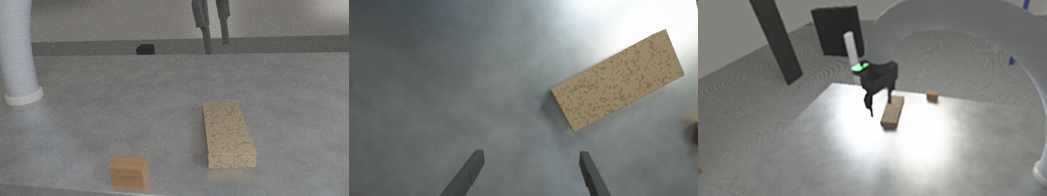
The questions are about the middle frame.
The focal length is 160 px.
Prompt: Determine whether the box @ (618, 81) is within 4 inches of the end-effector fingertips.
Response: No

